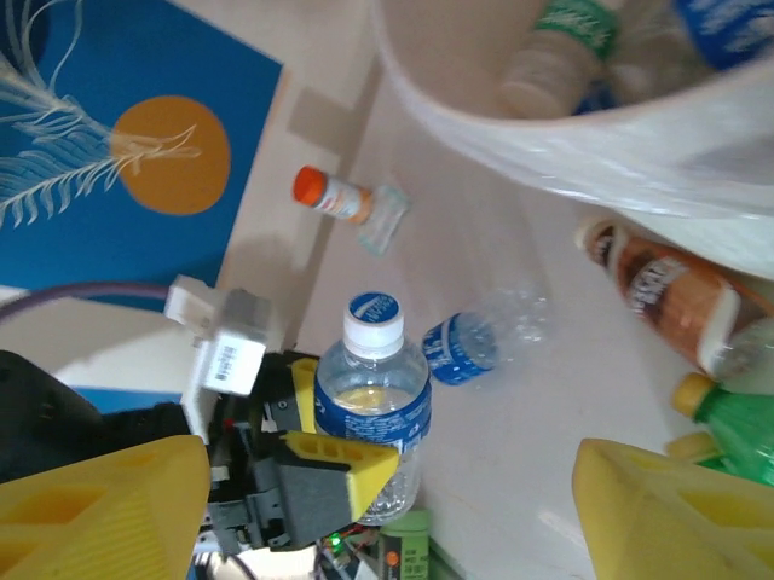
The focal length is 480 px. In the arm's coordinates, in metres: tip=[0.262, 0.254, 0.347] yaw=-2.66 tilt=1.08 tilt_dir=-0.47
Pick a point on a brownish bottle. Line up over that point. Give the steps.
Brownish bottle: pixel (714, 320)
Spot straight below the gripper: (743, 457)
Gap right in the picture ≈ 0.003 m
Gap up in the picture ≈ 0.079 m
Picture right, in the arm's axes = (cos(yaw), sin(yaw)) = (cos(-2.66), sin(-2.66)) = (-0.886, -0.463)
Picture up, in the arm's axes = (-sin(yaw), cos(yaw)) = (0.463, -0.886)
Move = gap right × picture right + gap up × picture up = 0.003 × (-0.886, -0.463) + 0.079 × (0.463, -0.886) = (0.034, -0.071) m
Target = tip + move = (0.262, 0.254) + (0.034, -0.071) = (0.296, 0.183) m
Distance to move = √(0.034² + (-0.071)²) = 0.079 m
Lined up already (within 0.02 m)? 0.079 ≥ 0.02, so no
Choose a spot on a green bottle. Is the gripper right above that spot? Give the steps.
Green bottle: pixel (740, 419)
Spot straight below the gripper: (743, 457)
Gap right in the picture ≈ 0.001 m
Gap up in the picture ≈ 0.021 m
Picture right, in the arm's axes = (cos(yaw), sin(yaw)) = (cos(-2.66), sin(-2.66)) = (-0.886, -0.463)
Picture up, in the arm's axes = (-sin(yaw), cos(yaw)) = (0.463, -0.886)
Move = gap right × picture right + gap up × picture up = 0.001 × (-0.886, -0.463) + 0.021 × (0.463, -0.886) = (0.009, -0.019) m
Target = tip + move = (0.262, 0.254) + (0.009, -0.019) = (0.271, 0.235) m
Distance to move = √(0.009² + (-0.019)²) = 0.021 m
Lined up (within 0.02 m)? 0.021 ≥ 0.02, so no
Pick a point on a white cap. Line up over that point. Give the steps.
White cap: pixel (371, 314)
Spot straight below the gripper: (743, 457)
Gap right in the picture ≈ -0.099 m
Gap up in the picture ≈ 0.066 m
Picture right, in the arm's axes = (cos(yaw), sin(yaw)) = (cos(-2.66), sin(-2.66)) = (-0.886, -0.463)
Picture up, in the arm's axes = (-sin(yaw), cos(yaw)) = (0.463, -0.886)
Move = gap right × picture right + gap up × picture up = -0.099 × (-0.886, -0.463) + 0.066 × (0.463, -0.886) = (0.118, -0.013) m
Target = tip + move = (0.262, 0.254) + (0.118, -0.013) = (0.380, 0.241) m
Distance to move = √(0.118² + (-0.013)²) = 0.119 m
Lined up already (within 0.02 m)? 0.119 ≥ 0.02, so no
